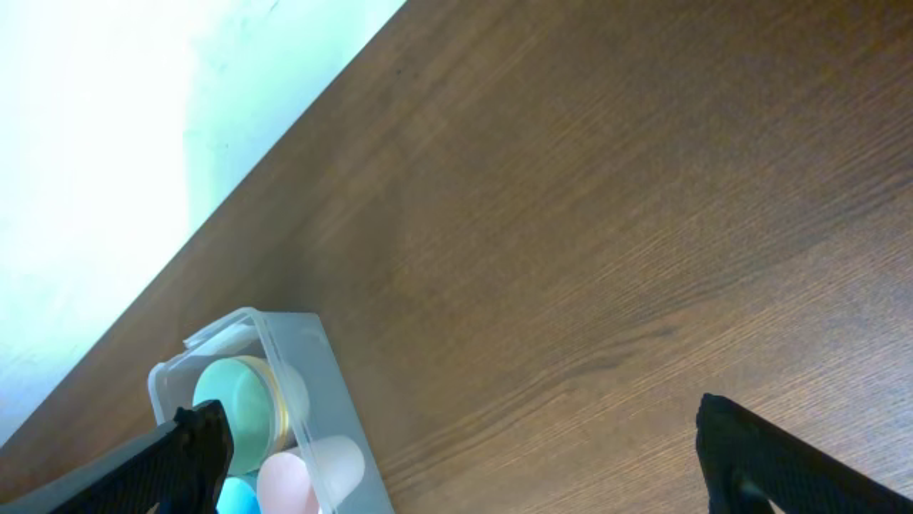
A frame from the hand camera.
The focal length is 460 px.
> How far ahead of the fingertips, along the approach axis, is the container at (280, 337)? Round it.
0.30 meters ahead.
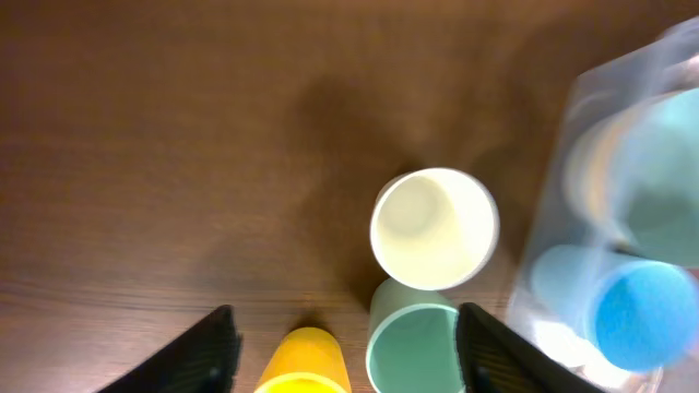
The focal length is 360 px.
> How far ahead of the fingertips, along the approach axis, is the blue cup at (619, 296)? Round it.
0.12 meters ahead.
